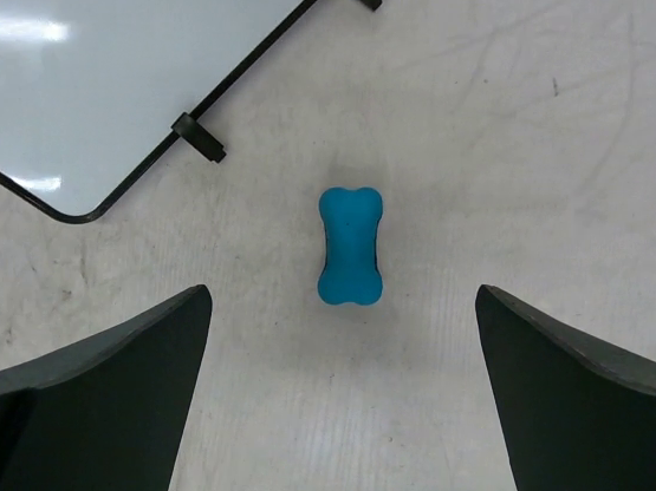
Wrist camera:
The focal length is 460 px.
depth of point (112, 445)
9.1 centimeters
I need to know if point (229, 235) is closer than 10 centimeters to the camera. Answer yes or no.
No
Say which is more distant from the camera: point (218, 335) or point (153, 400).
Point (218, 335)
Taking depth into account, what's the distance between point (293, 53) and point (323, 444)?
25.8 centimeters
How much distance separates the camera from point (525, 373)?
10.9 centimeters
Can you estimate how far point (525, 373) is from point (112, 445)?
9.2 centimeters
